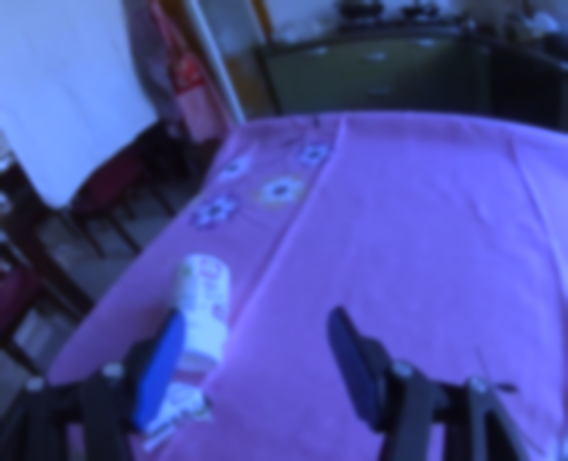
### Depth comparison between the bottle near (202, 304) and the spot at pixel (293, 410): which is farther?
The bottle near (202, 304)

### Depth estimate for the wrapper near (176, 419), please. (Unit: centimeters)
13.6cm

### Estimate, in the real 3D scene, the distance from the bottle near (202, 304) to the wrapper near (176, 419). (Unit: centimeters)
8.1cm

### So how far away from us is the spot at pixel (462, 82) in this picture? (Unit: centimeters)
126.5cm

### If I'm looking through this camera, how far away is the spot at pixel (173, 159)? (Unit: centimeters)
216.3cm

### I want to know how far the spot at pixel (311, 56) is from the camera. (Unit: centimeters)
142.9cm

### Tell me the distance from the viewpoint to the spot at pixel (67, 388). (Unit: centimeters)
5.6cm

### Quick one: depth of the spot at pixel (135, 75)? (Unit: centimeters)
97.2cm

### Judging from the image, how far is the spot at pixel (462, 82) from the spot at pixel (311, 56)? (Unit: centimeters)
93.0cm

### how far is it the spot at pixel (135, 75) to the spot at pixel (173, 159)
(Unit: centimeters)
122.7cm

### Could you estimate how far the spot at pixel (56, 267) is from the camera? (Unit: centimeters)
111.4cm

